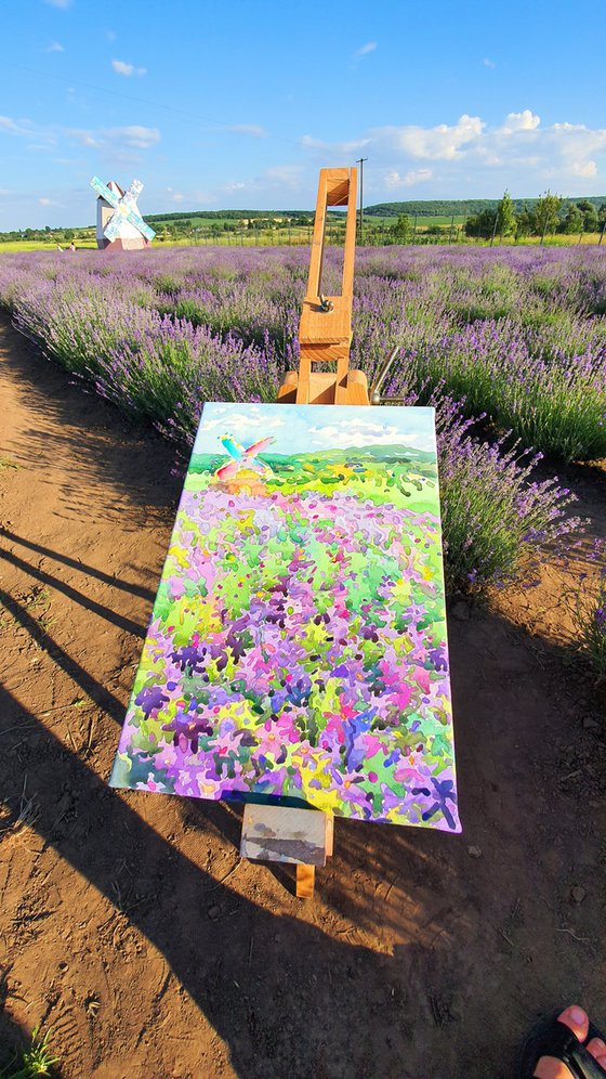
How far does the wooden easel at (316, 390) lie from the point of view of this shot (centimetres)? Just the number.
127.2
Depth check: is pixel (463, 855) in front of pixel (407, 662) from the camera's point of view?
no
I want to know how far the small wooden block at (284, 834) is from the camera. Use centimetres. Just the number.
81.1
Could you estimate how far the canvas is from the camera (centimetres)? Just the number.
90.0
